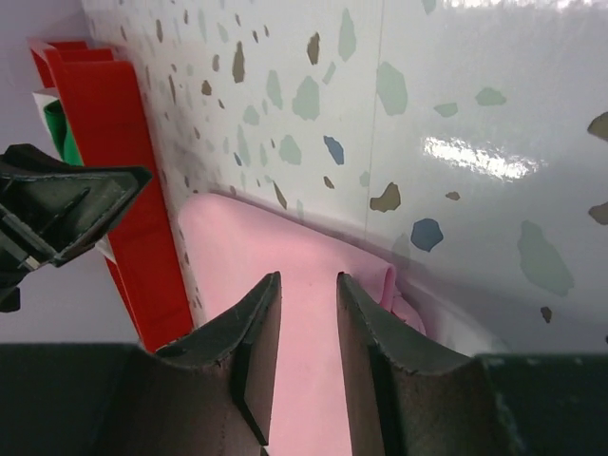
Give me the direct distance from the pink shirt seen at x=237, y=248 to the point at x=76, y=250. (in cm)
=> 12.2 cm
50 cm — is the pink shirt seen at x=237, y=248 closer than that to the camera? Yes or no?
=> yes
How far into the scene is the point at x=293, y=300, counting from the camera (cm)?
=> 23.9 cm
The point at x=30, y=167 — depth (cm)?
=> 29.6 cm
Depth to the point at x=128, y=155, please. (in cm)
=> 43.2 cm
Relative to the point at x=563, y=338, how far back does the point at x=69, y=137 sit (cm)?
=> 33.2 cm
